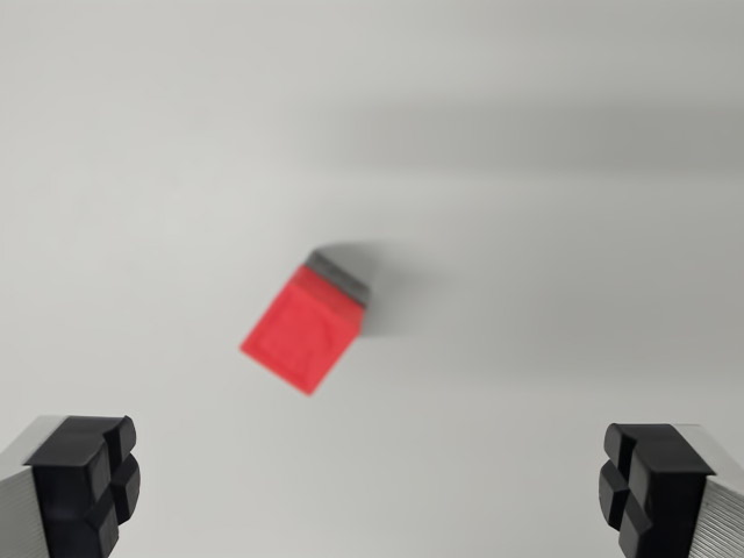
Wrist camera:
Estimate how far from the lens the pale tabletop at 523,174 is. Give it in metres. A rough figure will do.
around 0.44 metres
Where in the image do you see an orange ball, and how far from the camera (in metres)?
orange ball not visible
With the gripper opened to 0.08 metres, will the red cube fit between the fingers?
yes
